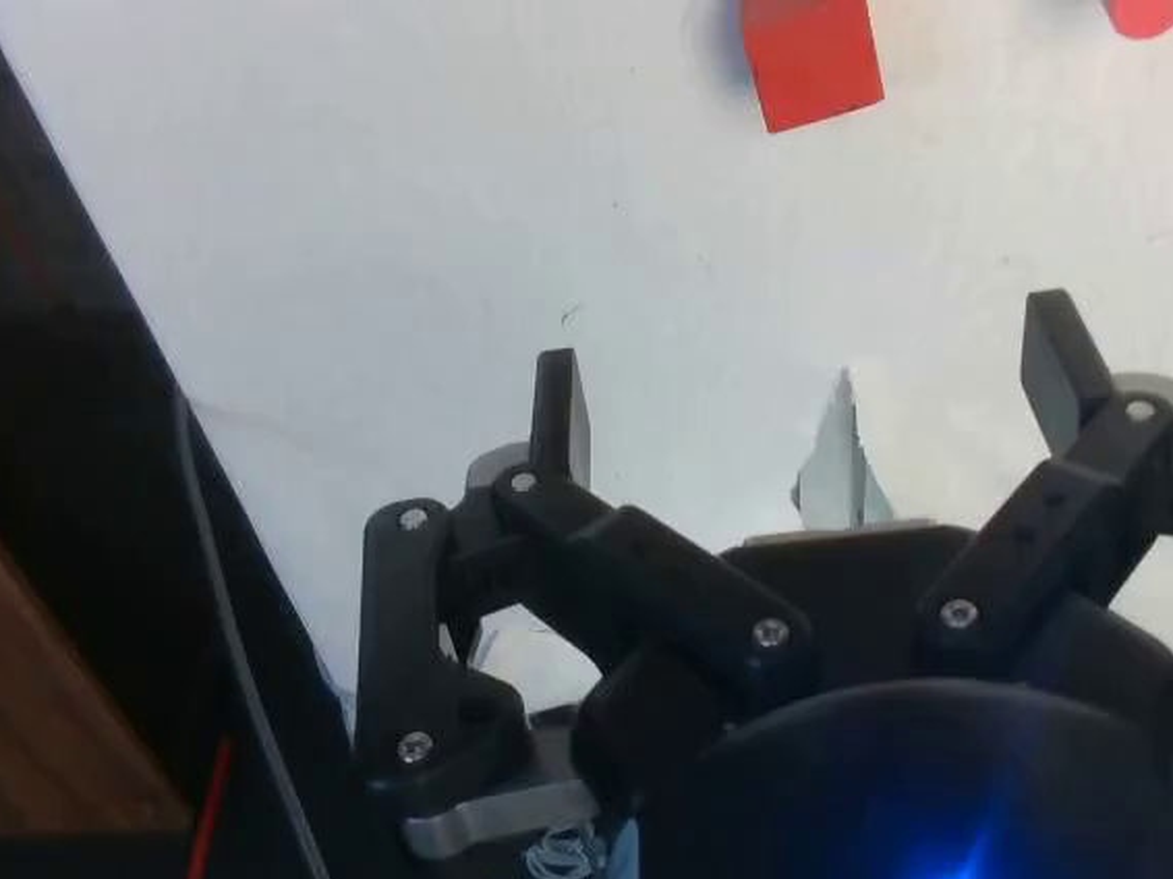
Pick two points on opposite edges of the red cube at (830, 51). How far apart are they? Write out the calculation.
Actual size ≈ 5.0 cm
Edge pixels: (751, 68), (875, 43)
Apparent size = √((875 - 751)² + (68 - 43)²) = 126 px
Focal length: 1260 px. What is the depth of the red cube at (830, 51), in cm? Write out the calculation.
Distance from the camera = focal length · actual size / apparent size = 1260 · 5.0 / 126 = 50.0 cm
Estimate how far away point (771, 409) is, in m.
0.722
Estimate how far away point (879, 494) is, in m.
0.749
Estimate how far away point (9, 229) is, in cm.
135.3
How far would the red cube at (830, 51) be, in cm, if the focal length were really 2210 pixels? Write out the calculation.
Distance from the camera = focal length · actual size / apparent size = 2210 · 5.0 / 126 = 87.7 cm
